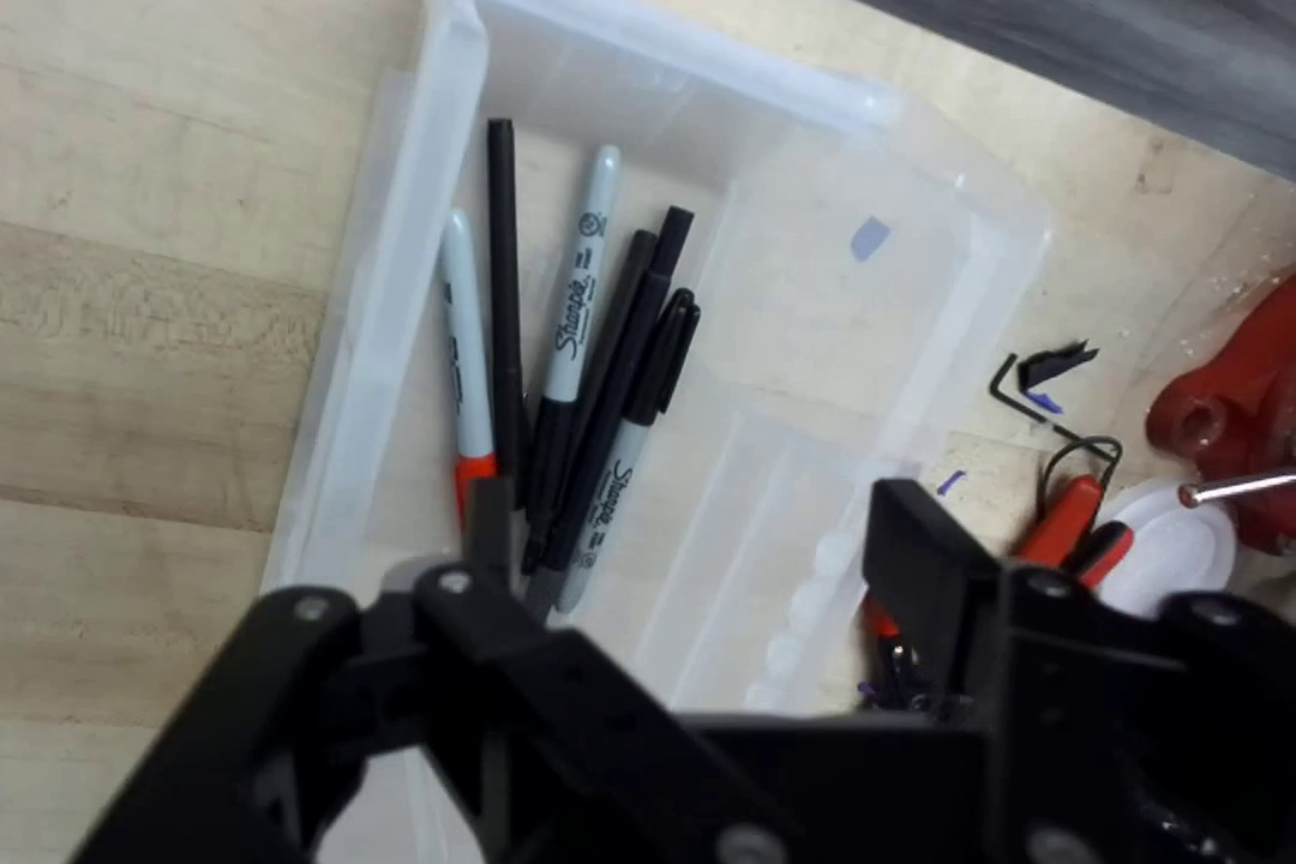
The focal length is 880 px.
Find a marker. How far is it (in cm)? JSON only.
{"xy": [679, 319], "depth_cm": 30.7}
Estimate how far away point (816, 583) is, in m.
0.24
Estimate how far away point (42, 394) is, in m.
0.28
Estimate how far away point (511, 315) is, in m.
0.29
